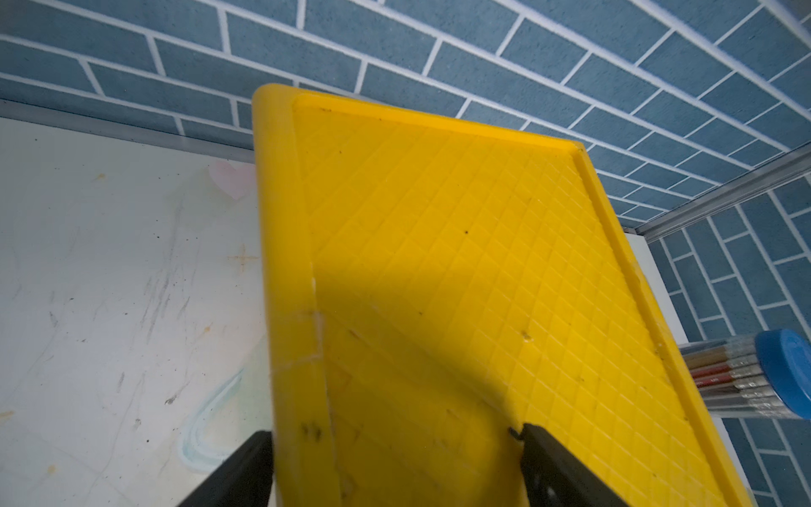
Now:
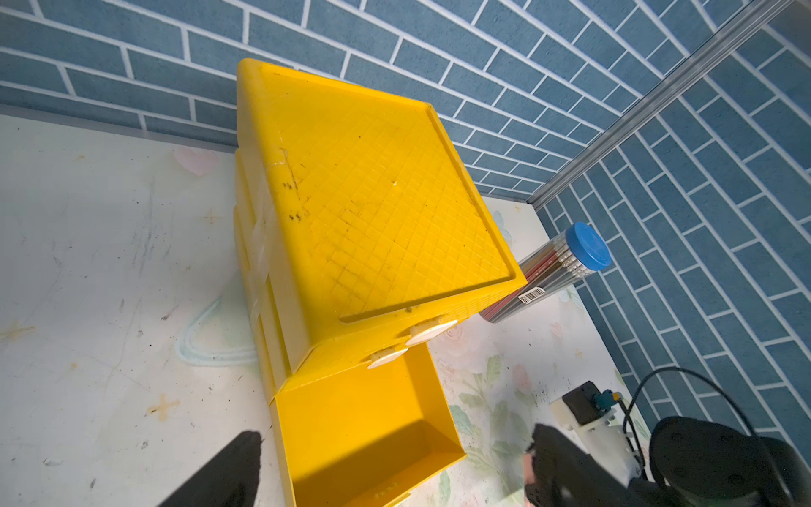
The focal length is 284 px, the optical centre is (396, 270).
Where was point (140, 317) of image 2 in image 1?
[140, 399]
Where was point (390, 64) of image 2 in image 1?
[497, 55]
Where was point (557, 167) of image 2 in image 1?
[694, 193]
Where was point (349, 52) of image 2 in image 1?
[440, 39]
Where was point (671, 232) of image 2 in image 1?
out of view
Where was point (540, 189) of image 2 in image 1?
[661, 218]
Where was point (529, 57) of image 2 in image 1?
[718, 43]
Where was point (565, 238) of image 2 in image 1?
[755, 355]
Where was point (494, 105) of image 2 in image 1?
[637, 111]
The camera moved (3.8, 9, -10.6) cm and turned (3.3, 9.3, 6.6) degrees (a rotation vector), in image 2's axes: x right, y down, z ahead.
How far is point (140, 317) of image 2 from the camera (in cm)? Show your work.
Same point in image 1: (140, 399)
Lens distortion: small, but non-square pixels can throw off triangulation
Depth ≈ 29.4 cm
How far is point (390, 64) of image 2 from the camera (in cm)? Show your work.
Same point in image 1: (497, 55)
Lens distortion: small, but non-square pixels can throw off triangulation
Depth ≈ 41.7 cm
